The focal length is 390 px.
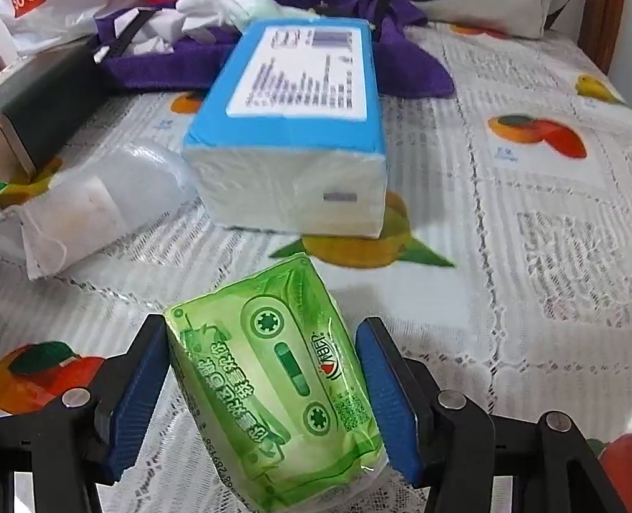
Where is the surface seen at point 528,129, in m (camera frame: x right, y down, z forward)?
(0.166, -0.092, 0.251)

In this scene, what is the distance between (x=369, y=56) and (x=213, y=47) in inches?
5.39

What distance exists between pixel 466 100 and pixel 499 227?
5.49 inches

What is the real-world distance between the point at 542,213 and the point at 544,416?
0.161 m

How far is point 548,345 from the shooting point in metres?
0.150

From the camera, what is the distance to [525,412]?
0.133 metres

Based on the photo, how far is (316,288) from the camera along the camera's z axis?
0.124 meters

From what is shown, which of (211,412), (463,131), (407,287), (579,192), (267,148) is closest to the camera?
(211,412)

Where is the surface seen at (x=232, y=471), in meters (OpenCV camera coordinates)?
(-0.021, 0.060, 0.093)

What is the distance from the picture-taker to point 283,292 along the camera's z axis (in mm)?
120

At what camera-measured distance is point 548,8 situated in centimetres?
36.0

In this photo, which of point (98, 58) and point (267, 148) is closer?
point (267, 148)

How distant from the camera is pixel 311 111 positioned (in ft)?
0.532

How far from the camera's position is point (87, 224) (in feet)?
0.651

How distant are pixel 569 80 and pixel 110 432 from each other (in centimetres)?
46.4

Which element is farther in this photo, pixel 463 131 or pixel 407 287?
pixel 463 131

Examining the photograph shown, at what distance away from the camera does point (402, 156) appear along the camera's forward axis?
0.755 feet
